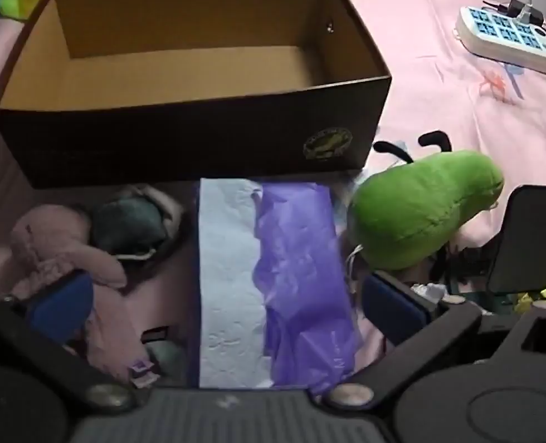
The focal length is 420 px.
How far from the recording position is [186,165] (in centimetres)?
33.9

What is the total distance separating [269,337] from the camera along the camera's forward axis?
0.233 m

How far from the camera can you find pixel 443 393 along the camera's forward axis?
0.062 meters

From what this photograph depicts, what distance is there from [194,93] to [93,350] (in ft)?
0.968

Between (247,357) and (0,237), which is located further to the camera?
(0,237)

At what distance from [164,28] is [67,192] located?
22.8 cm

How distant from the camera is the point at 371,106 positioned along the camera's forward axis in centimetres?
31.9

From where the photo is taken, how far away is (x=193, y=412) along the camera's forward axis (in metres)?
0.059

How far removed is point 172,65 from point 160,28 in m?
0.048

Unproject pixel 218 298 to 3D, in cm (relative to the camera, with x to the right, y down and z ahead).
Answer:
(-3.0, 4.4, 23.4)

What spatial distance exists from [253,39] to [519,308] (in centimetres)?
41.2

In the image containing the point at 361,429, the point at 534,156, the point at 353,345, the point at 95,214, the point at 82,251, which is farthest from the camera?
the point at 534,156

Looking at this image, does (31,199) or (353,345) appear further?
(31,199)

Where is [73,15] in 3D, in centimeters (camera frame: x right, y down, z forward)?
(-22.7, -23.3, 39.5)

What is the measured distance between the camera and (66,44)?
0.426 meters

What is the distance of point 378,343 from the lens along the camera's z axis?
0.294 metres

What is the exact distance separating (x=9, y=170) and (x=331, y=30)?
0.386 m

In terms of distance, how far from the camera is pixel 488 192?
0.294 metres

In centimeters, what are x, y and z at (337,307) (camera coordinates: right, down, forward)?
(4.2, 5.5, 26.2)

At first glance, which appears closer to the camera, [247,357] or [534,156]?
[247,357]

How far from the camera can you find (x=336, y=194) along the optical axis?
1.227ft

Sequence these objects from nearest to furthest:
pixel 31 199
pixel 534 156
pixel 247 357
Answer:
pixel 247 357 → pixel 31 199 → pixel 534 156

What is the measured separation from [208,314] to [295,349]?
0.184 feet
